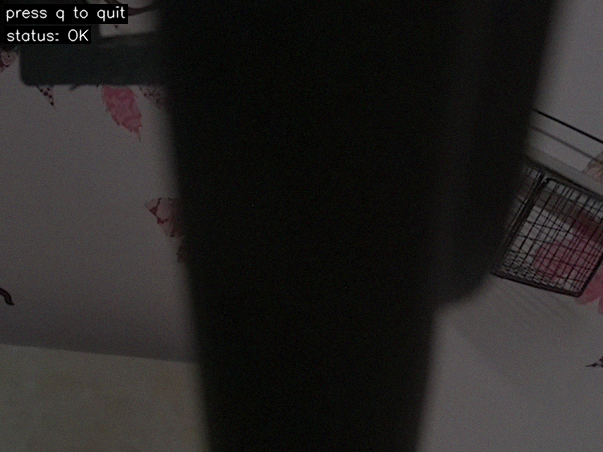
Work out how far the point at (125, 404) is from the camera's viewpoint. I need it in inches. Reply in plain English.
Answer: 27.5 inches.
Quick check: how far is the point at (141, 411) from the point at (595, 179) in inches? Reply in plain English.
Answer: I get 21.4 inches.
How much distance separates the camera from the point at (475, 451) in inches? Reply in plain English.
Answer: Roughly 28.0 inches.
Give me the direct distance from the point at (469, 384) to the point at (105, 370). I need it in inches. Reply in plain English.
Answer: 17.1 inches
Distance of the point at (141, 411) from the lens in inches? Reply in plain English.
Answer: Around 27.4 inches.
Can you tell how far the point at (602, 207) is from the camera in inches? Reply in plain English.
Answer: I'd estimate 24.9 inches.
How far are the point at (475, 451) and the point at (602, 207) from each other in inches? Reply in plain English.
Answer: That's roughly 11.4 inches.
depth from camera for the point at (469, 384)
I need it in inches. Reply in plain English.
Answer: Approximately 29.2 inches.
